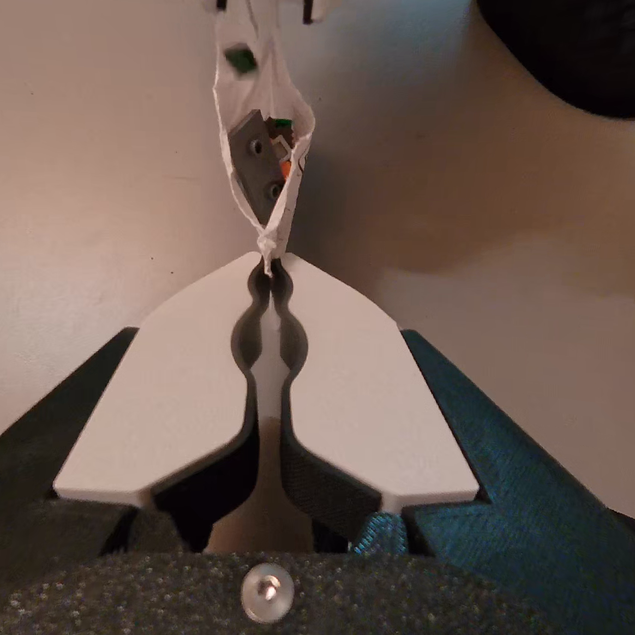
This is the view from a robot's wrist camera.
Pick the farther one: the surface at (567, 303) or the surface at (420, 22).
1) the surface at (420, 22)
2) the surface at (567, 303)
1) the surface at (420, 22)
Which one is more distant from the lens: the surface at (597, 113) or the surface at (91, 514)?
1) the surface at (597, 113)
2) the surface at (91, 514)
1) the surface at (597, 113)
Nearer to camera: the surface at (121, 215), or the surface at (542, 471)?
1) the surface at (121, 215)
2) the surface at (542, 471)
2) the surface at (542, 471)
Estimate depth: the surface at (613, 382).
1) 12.3 cm
2) 18.1 cm
2) 18.1 cm
Please give distance of the surface at (597, 113) from the surface at (542, 471).
1) 21.3 cm
2) 33.2 cm
1) 21.3 cm
Work out how far the surface at (613, 382) is from the surface at (121, 215).
1) 20.8 cm
2) 12.1 cm
1) 20.8 cm
Give the 3D distance separating the surface at (91, 514) and the surface at (420, 22).
1) 114.9 cm
2) 26.2 cm
3) 54.9 cm
2) 26.2 cm
